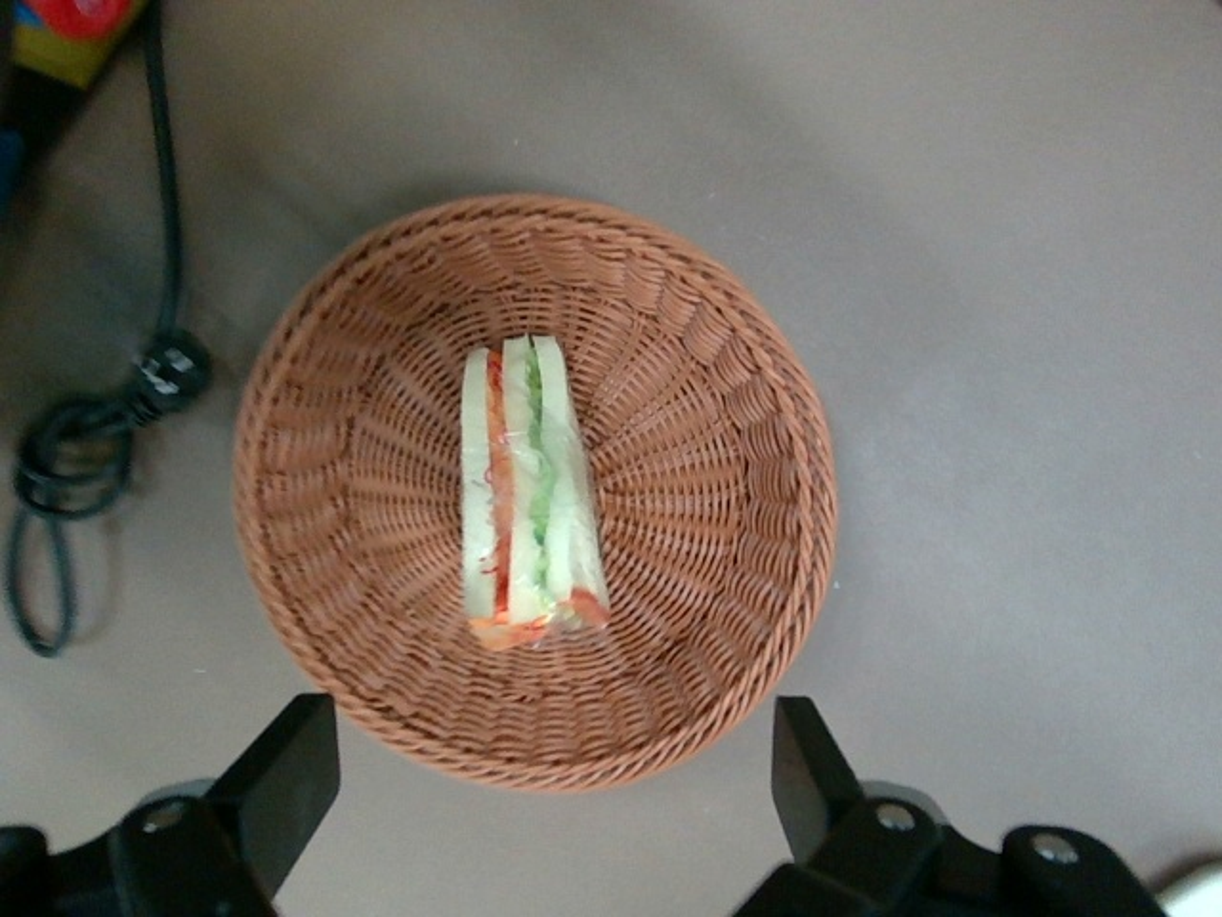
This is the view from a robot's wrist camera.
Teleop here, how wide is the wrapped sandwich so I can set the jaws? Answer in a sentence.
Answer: Width-wise, the wrapped sandwich comes in at 55 millimeters.
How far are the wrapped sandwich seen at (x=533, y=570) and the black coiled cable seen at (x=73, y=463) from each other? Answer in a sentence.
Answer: The straight-line distance between the wrapped sandwich seen at (x=533, y=570) and the black coiled cable seen at (x=73, y=463) is 322 millimeters.
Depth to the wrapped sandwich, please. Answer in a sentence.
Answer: From the viewpoint of this photo, the wrapped sandwich is 287 millimeters away.
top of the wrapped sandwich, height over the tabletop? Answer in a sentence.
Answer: Measured up from the tabletop, the highest point of the wrapped sandwich is at 136 millimeters.
